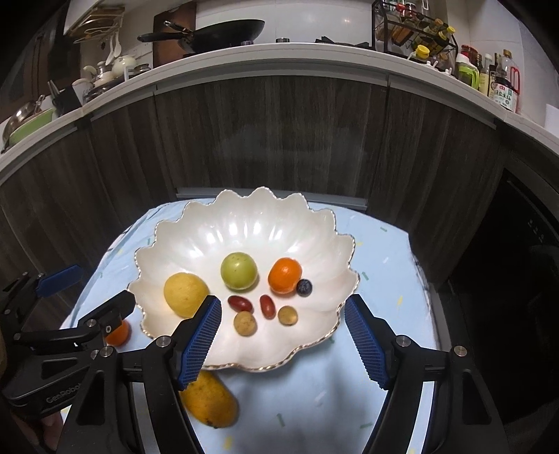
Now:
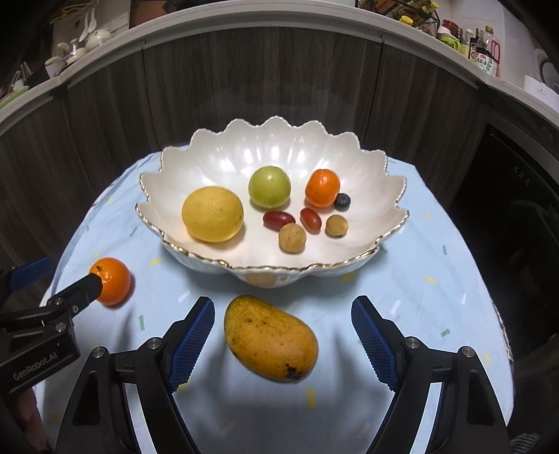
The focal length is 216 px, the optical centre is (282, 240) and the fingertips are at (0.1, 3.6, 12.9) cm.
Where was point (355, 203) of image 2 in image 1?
[317, 288]
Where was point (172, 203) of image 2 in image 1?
[160, 275]
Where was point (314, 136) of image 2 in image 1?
[294, 213]
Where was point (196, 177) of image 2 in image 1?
[185, 249]
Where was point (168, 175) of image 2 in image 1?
[160, 248]
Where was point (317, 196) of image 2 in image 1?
[276, 285]
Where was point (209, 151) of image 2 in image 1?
[198, 223]
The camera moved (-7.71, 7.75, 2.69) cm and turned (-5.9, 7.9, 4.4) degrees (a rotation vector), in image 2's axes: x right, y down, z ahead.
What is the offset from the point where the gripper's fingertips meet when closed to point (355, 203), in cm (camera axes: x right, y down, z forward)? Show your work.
Same point in image 1: (317, 288)
Lens distortion: small
Corrected for the turn = (317, 288) rotated by (5.9, -7.9, -4.4) degrees = (289, 263)
Disparity in x = 289 − 355 = -66 px
Pixels from centre = 289 − 282 = 7 px
Depth = (focal length × move right − pixels from centre × move ahead) / disparity = (216 × (-7.71) − 7 × 2.69) / (-66) = (-1665.36 − 18.83) / (-66) = -1684.19 / (-66) = 25.5 cm
Right of the camera ≈ 9.1 cm
Down from the camera ≈ -4.6 cm
Offset = (right, down, depth) − fingertips = (9.1, -4.6, 25.5) − (0.1, 3.6, 12.9) = (9.0, -8.2, 12.6) cm
Would closing now pinch that exact spot? no
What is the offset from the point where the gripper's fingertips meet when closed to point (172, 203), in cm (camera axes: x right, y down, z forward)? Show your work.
Same point in image 1: (160, 275)
Lens distortion: too large to triangulate
Depth by eye ≈ 21.2 cm
Right of the camera ≈ -12.1 cm
Down from the camera ≈ -4.0 cm
Offset = (right, down, depth) − fingertips = (-12.1, -4.0, 21.2) − (0.1, 3.6, 12.9) = (-12.2, -7.6, 8.3) cm
Would closing now pinch that exact spot? no
